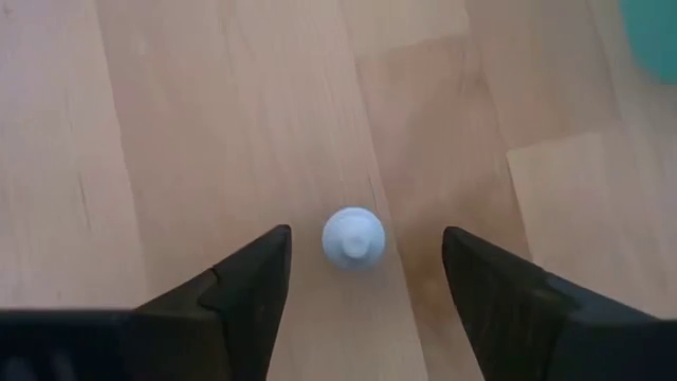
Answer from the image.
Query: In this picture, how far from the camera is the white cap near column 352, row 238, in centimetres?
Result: The depth is 8.8 cm.
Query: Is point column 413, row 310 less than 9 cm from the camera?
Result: no
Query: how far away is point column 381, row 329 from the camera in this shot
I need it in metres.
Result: About 0.121 m from the camera.
